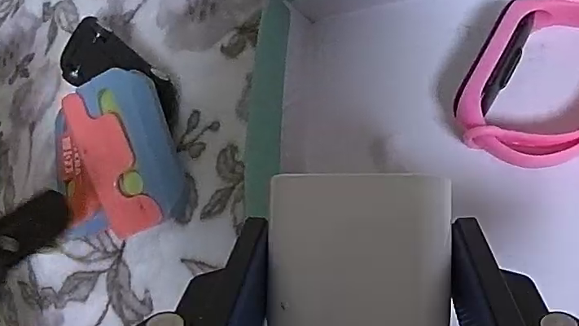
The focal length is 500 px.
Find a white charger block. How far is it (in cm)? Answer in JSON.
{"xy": [357, 247], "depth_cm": 10.4}
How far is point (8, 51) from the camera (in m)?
0.319
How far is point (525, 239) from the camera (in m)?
0.151
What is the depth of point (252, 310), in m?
0.092
